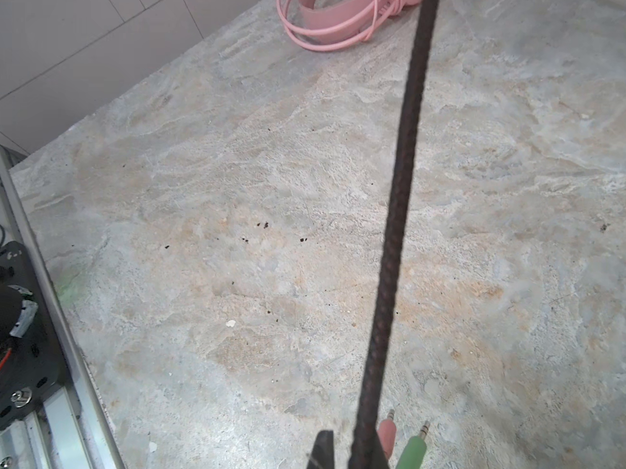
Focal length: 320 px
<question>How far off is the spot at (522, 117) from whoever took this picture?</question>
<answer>341 millimeters.</answer>
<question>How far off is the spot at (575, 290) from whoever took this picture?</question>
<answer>243 millimeters.</answer>
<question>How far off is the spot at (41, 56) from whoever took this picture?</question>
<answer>527 millimeters.</answer>
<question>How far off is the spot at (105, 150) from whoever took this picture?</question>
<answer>484 millimeters.</answer>
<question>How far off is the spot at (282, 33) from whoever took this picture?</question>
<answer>525 millimeters.</answer>
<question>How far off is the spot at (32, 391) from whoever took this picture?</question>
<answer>314 millimeters.</answer>
